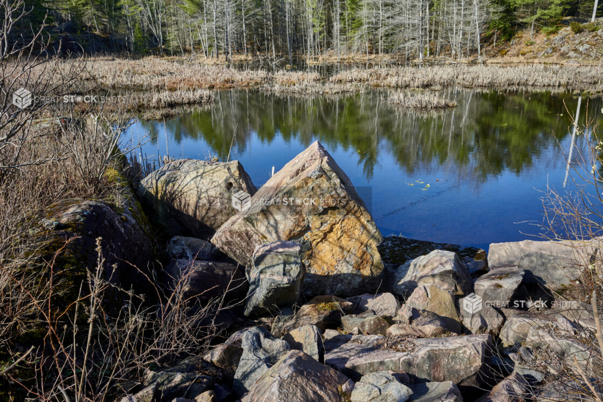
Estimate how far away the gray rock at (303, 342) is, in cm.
303.9
